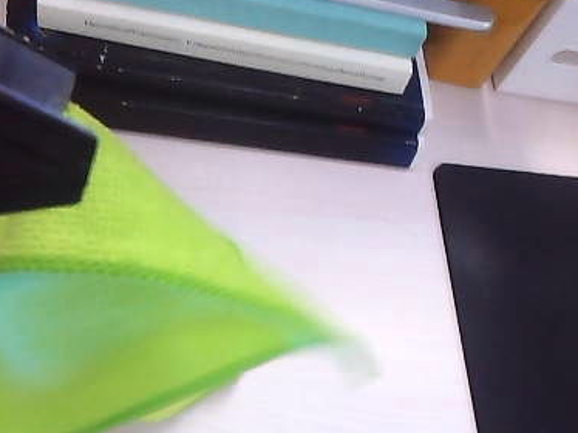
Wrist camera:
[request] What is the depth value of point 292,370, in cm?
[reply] About 45.8 cm
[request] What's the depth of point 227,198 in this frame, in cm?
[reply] About 51.0 cm
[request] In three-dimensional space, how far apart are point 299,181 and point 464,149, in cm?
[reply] About 15.7 cm
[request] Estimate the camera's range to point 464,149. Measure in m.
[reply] About 0.592 m
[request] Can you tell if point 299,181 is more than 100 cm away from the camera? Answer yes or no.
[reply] No
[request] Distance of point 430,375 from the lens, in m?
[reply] About 0.481 m
